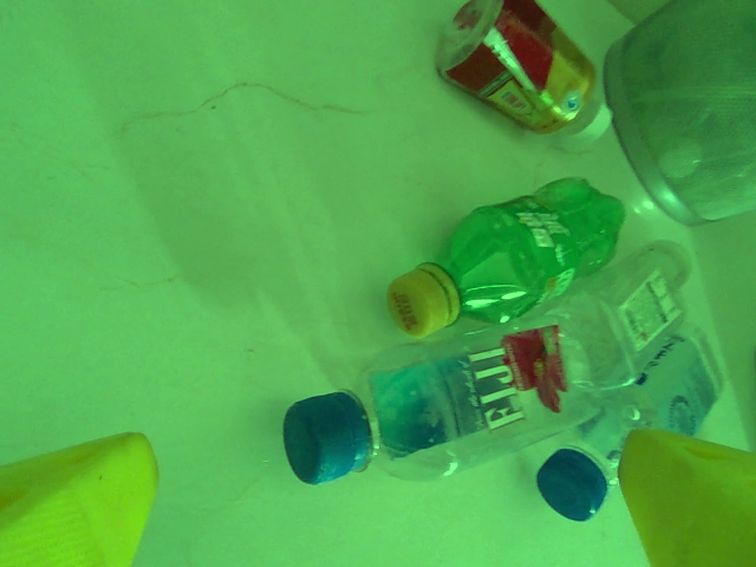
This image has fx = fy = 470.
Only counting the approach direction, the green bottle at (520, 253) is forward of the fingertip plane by 0.137m.
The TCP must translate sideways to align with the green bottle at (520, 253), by 0.065m right.
